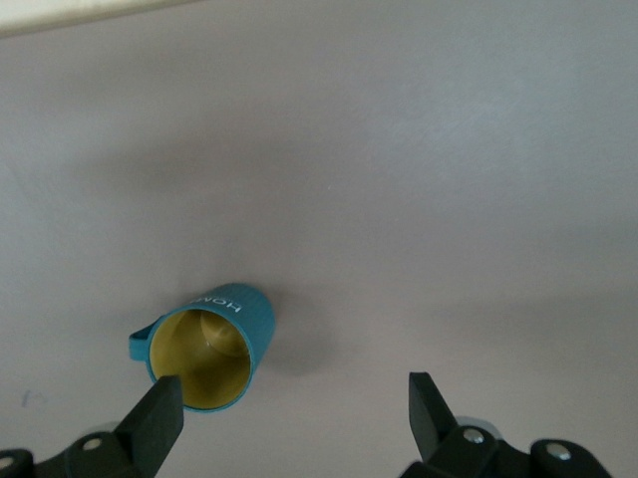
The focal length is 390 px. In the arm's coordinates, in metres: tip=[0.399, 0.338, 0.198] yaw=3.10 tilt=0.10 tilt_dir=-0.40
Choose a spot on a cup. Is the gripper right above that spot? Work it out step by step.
Cup: pixel (205, 348)
Going straight down, the gripper lands at: (327, 286)
Error right in the picture ≈ -0.113 m
Error up in the picture ≈ -0.056 m
Picture right, in the arm's axes = (cos(yaw), sin(yaw)) = (cos(3.10), sin(3.10)) = (-0.999, 0.042)
Picture up, in the arm's axes = (-sin(yaw), cos(yaw)) = (-0.042, -0.999)
Move = error right × picture right + error up × picture up = -0.113 × (-0.999, 0.042) + (-0.056) × (-0.042, -0.999) = (0.115, 0.051) m
Target = tip + move = (0.399, 0.338) + (0.115, 0.051) = (0.514, 0.389) m
Length of the move = √(0.115² + 0.051²) = 0.126 m
Lined up (within 0.02 m)? 0.126 ≥ 0.02, so no
